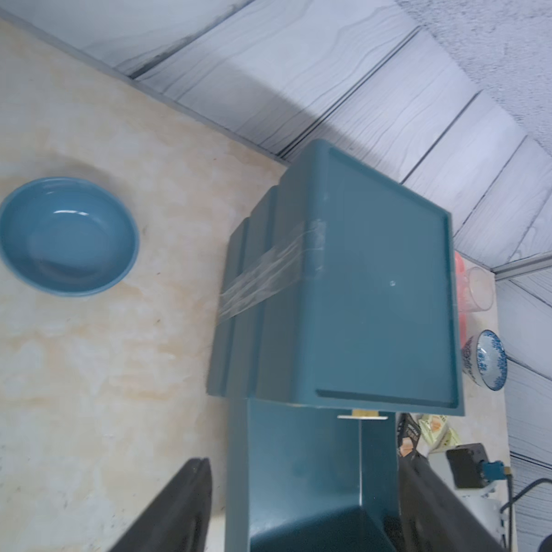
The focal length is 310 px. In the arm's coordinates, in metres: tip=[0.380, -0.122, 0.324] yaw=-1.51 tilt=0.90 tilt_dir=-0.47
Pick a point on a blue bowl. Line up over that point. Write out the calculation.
Blue bowl: pixel (66, 236)
Going straight down, the gripper lands at: (142, 399)
Gap right in the picture ~ -0.096 m
Gap up in the picture ~ 0.161 m
Picture right, in the arm's axes = (cos(yaw), sin(yaw)) = (cos(-1.51), sin(-1.51)) = (0.061, -0.998)
Picture up, in the arm's axes = (-sin(yaw), cos(yaw)) = (0.998, 0.061)
Move = gap right * picture right + gap up * picture up = -0.096 * (0.061, -0.998) + 0.161 * (0.998, 0.061) = (0.155, 0.106) m
New position = tip + move = (0.380, -0.122) + (0.155, 0.106) = (0.535, -0.016) m
Length of the move = sqrt(0.155**2 + 0.106**2) = 0.188 m
Already lined up (within 0.02 m)? 0.188 >= 0.02, so no
